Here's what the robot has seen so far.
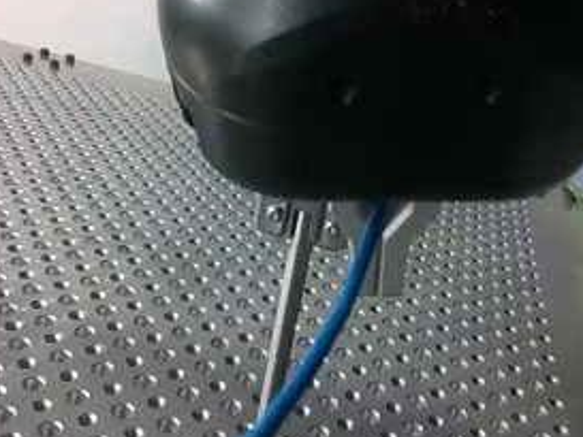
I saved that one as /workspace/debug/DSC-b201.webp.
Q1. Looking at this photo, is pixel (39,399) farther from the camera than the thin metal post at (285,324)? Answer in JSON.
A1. {"estimate": true}

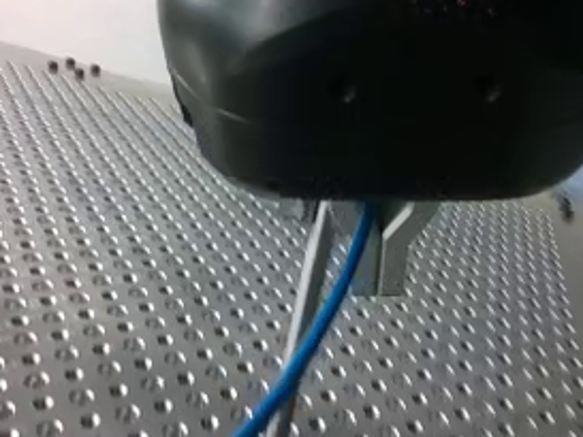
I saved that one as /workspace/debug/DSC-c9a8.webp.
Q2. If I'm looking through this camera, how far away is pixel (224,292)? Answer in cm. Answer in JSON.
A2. {"estimate_cm": 35.1}

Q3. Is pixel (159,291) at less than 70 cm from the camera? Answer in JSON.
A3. {"estimate": true}

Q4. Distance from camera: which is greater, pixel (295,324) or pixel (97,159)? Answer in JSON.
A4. {"estimate": "pixel (97,159)"}

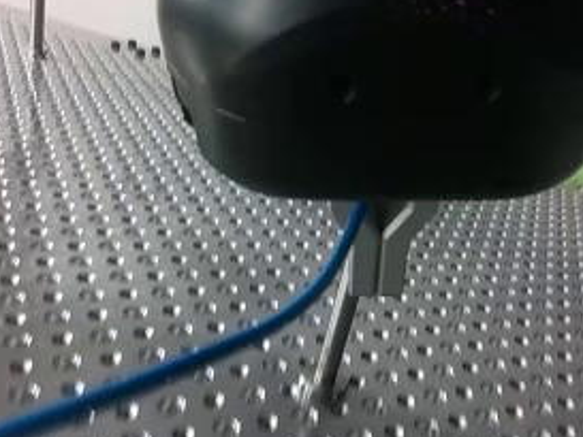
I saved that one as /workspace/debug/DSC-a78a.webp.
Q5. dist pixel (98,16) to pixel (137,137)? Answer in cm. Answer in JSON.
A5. {"estimate_cm": 51.8}

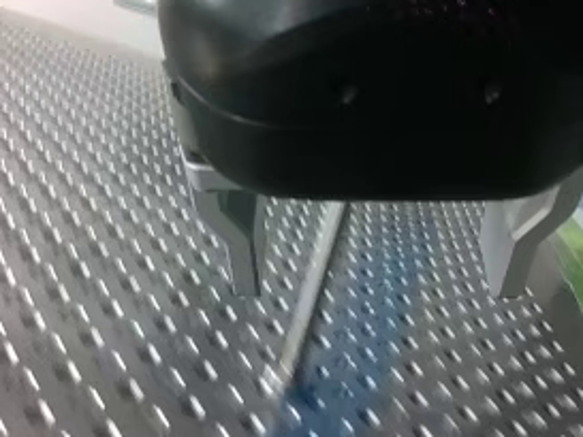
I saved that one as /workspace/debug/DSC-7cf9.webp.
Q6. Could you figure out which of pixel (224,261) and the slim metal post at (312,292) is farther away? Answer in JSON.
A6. {"estimate": "pixel (224,261)"}

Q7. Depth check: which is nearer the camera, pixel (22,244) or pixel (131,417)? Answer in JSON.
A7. {"estimate": "pixel (131,417)"}

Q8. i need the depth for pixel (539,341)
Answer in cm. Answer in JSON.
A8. {"estimate_cm": 31.8}

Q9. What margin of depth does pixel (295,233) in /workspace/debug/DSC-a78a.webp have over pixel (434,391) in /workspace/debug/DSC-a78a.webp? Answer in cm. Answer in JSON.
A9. {"estimate_cm": 11.4}

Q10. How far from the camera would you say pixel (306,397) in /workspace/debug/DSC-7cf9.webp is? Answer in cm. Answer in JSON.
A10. {"estimate_cm": 22.8}

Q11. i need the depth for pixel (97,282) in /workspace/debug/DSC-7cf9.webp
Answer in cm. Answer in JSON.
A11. {"estimate_cm": 26.1}

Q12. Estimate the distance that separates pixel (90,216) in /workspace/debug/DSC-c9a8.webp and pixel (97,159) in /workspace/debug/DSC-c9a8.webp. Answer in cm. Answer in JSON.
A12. {"estimate_cm": 9.9}

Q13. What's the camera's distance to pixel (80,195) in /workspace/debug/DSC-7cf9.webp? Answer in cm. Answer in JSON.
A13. {"estimate_cm": 32.8}

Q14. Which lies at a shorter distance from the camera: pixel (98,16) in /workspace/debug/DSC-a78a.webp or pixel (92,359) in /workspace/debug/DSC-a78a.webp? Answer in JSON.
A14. {"estimate": "pixel (92,359) in /workspace/debug/DSC-a78a.webp"}

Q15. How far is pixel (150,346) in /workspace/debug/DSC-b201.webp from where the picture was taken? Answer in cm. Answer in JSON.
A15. {"estimate_cm": 31.1}

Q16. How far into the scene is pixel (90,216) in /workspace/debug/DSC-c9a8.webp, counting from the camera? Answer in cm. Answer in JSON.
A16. {"estimate_cm": 40.5}

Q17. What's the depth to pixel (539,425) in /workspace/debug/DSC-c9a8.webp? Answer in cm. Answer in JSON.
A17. {"estimate_cm": 29.5}

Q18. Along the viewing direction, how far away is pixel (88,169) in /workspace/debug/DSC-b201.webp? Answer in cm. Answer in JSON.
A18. {"estimate_cm": 48.0}

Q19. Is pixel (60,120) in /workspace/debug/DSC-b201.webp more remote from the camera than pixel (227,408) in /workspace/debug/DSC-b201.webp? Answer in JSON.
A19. {"estimate": true}

